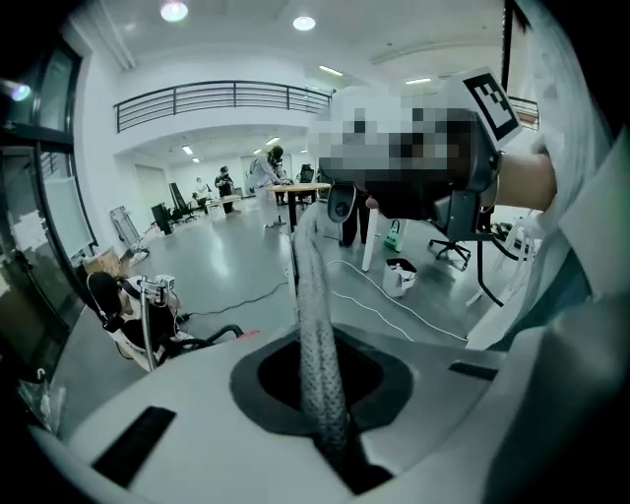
The spot at (x=328, y=240) to the spot at (x=389, y=272), how far? (in millimeters) No need to be exact. Just the number.

1153

From the camera's point of view, is the spot at (x=389, y=272) more than 400 millimeters away?

Yes

Let me know the depth of the spot at (x=328, y=240). (in millimeters) No need to be exact. Just the number.

2131

Give me the range from the camera to the spot at (x=390, y=293). (in millimeters) No need to be exact. Just the number.

1141

Could you work out the distance between the spot at (x=215, y=317) and the spot at (x=196, y=333)? (in millimeters) No need to be exact. Just the number.

197

Need depth of the spot at (x=196, y=333) from the camera. (in millimeters) No need to be exact. Just the number.

880

